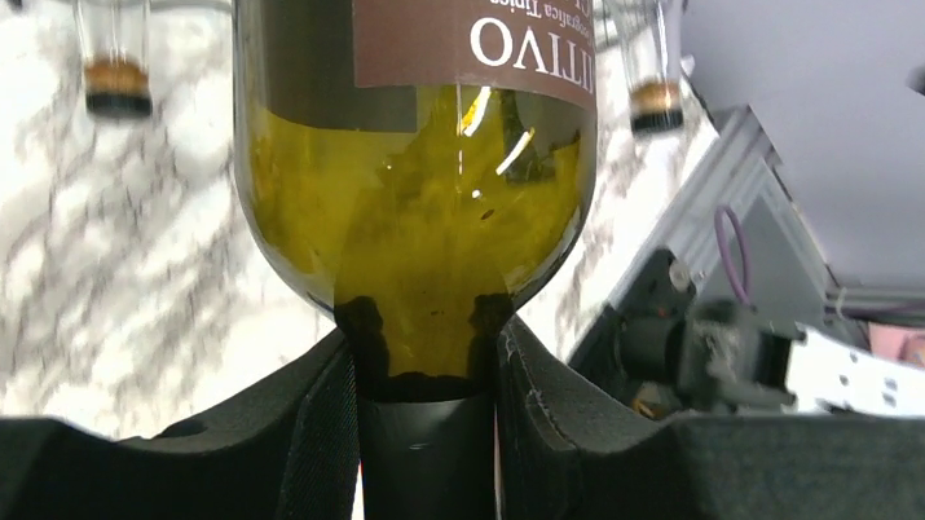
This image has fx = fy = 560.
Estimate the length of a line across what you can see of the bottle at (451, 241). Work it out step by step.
Actual span ~ 6.1 cm
Endpoints: (259, 243), (574, 241)
Span in the image = sqrt((574 - 259)**2 + (243 - 241)**2) = 315 px
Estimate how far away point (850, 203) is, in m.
0.631
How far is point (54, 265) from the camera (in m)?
0.305
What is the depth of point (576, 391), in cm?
8.9
